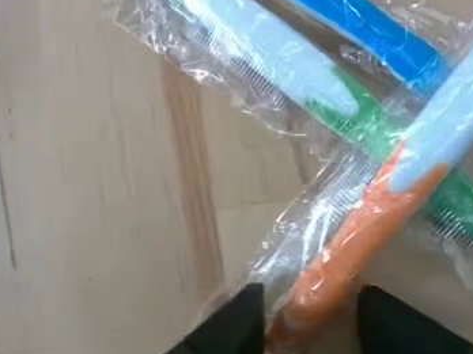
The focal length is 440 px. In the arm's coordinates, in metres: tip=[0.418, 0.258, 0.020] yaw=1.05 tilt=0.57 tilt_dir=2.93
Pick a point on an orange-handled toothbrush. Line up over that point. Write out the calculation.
Orange-handled toothbrush: at (348, 254)
Going straight down, the gripper lands at: (316, 313)
Error right in the image ≈ 0.009 m
Error up in the image ≈ 0.012 m
Image right, in the arm's axes = (cos(yaw), sin(yaw)) = (cos(1.05), sin(1.05)) = (0.498, 0.867)
Image up, in the arm's axes = (-sin(yaw), cos(yaw)) = (-0.867, 0.498)
Move = error right × image right + error up × image up = 0.009 × (0.498, 0.867) + 0.012 × (-0.867, 0.498) = (-0.006, 0.014) m
Goal = tip + move = (0.418, 0.258) + (-0.006, 0.014) = (0.412, 0.272) m
Distance to move = √((-0.006)² + 0.014²) = 0.015 m
Lined up before the move (within 0.02 m)? 0.015 < 0.02, so yes
